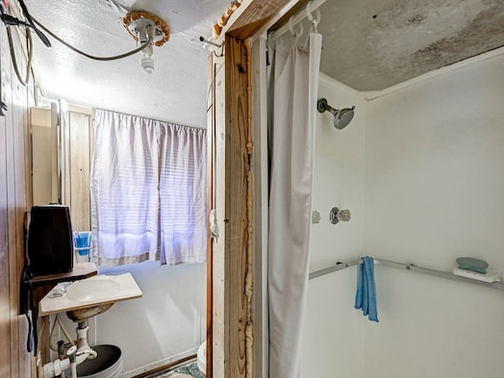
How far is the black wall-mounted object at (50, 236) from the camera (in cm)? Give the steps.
Endpoints: (48, 205), (51, 274)
Real size ≈ 27.7 cm
Size in the image = sqrt((51 - 48)^2 + (274 - 205)^2) = 69 px
Focal length ≈ 220 px
Depth = focal length * real size / size in the image = 220 * 27.7 / 69 = 88.3 cm
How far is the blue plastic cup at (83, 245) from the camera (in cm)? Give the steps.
Endpoints: (82, 231), (82, 255)
Real size ≈ 17.8 cm
Size in the image = 255 - 231 = 24 px
Depth = focal length * real size / size in the image = 220 * 17.8 / 24 = 163.2 cm
